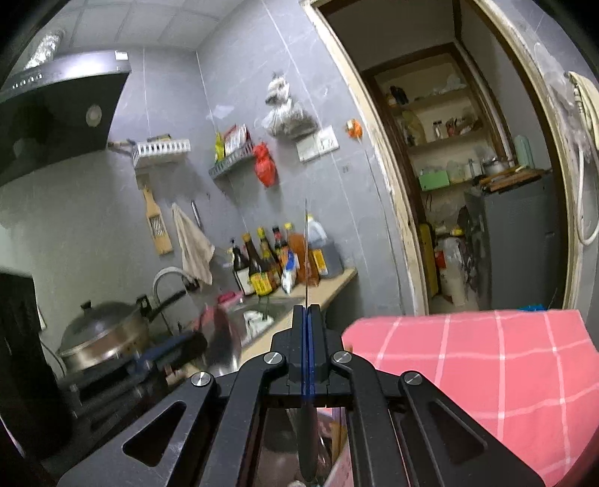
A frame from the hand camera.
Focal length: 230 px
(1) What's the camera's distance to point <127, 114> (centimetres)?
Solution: 68.0
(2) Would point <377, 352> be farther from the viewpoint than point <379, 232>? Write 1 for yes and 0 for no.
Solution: 0
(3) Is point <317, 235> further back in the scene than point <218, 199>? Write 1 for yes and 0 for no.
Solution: 0
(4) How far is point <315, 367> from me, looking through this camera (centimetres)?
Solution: 7.3
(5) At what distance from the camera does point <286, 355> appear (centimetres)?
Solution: 8.2
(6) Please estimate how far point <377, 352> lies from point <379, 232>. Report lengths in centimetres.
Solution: 53.1
